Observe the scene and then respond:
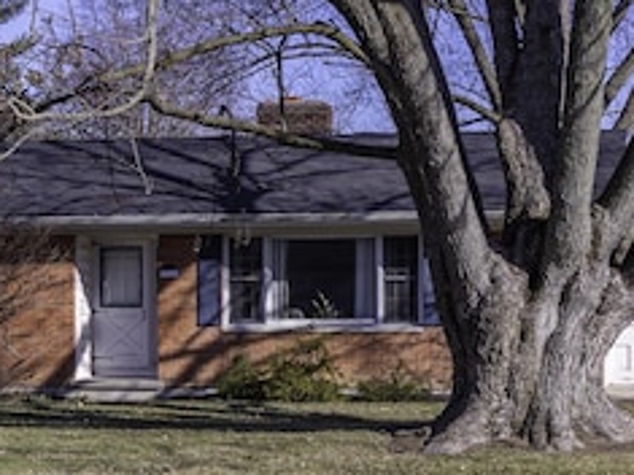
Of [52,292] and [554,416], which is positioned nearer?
[554,416]

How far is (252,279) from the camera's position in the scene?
24713 mm

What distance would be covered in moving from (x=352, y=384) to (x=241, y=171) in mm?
4097

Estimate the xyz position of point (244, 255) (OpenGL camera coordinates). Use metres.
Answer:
(-1.12, -0.27, -24.73)

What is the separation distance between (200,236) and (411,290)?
10.9 feet

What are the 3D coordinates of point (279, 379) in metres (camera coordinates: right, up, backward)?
(-0.53, -2.00, -22.79)

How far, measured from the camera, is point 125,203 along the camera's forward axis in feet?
80.3

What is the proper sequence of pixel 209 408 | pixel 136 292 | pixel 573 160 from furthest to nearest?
pixel 136 292 > pixel 209 408 > pixel 573 160

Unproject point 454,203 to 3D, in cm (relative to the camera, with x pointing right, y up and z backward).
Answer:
(124, 31, -1445)

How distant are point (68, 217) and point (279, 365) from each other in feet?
13.0

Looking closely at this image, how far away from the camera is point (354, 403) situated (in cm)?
2256

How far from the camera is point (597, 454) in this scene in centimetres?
1450

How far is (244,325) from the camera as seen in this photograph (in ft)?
80.4

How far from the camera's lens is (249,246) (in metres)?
24.7

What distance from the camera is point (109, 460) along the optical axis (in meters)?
15.0

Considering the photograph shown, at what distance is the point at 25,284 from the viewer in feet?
79.5

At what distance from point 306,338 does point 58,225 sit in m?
4.10

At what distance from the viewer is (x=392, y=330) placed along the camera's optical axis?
2416 centimetres

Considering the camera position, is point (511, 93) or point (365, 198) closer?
point (511, 93)

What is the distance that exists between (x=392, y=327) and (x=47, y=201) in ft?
18.4

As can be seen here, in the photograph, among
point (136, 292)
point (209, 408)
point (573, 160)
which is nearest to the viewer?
point (573, 160)

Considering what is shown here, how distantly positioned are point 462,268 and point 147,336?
11187 millimetres

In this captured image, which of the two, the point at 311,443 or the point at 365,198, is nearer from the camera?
the point at 311,443
